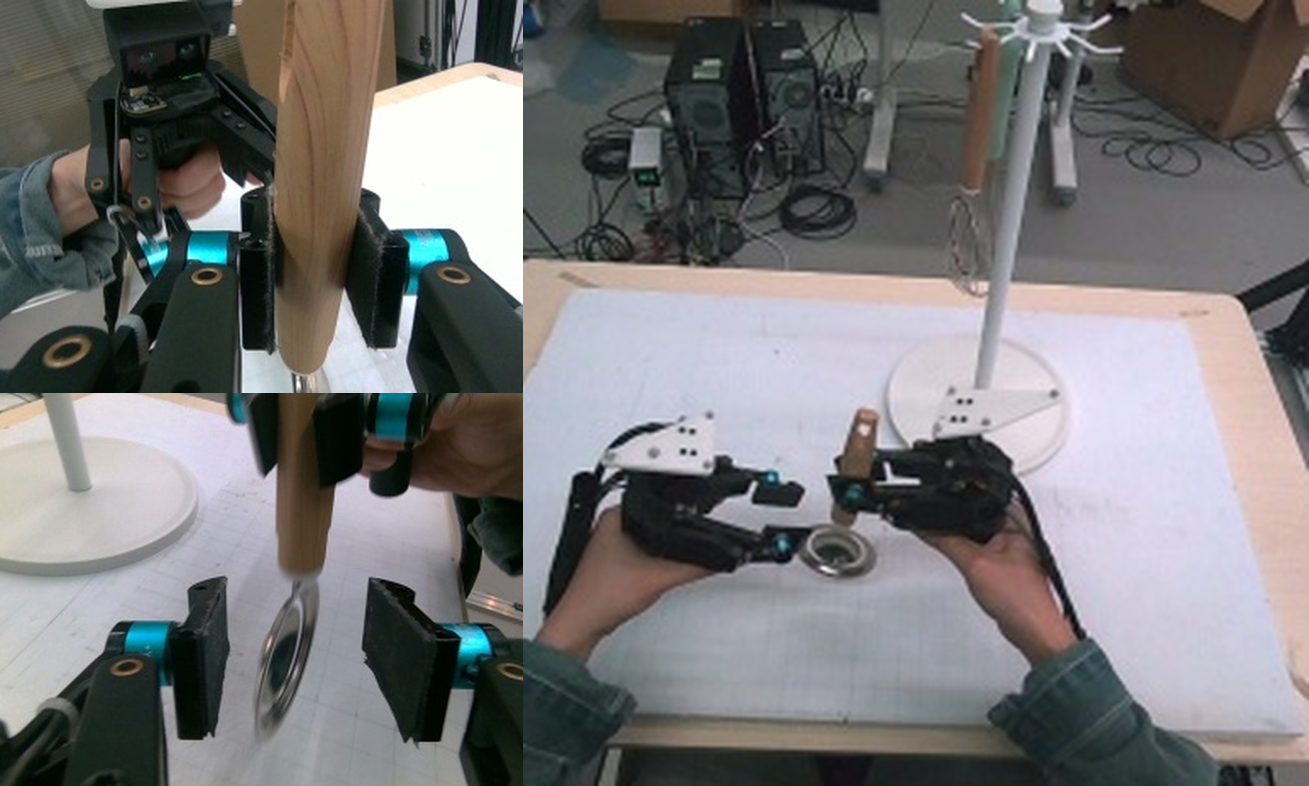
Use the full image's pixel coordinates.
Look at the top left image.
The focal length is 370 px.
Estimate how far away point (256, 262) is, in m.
0.08
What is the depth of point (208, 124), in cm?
19.6
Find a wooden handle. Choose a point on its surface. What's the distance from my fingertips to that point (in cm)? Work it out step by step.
Where the fingertips would meet: at (299, 224), depth ≈ 11.2 cm
Wooden handle: at (323, 162), depth ≈ 7.9 cm
Ahead = object depth − fingertip depth = 7.9 − 11.2 = -3.3 cm
Right of the fingertips ≈ 0.3 cm
Down from the fingertips ≈ -1.5 cm
Distance = √(ahead² + right² + down²) = √((-3.3)² + 0.3² + (-1.5)²) = 3.6 cm
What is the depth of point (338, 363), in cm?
23.1
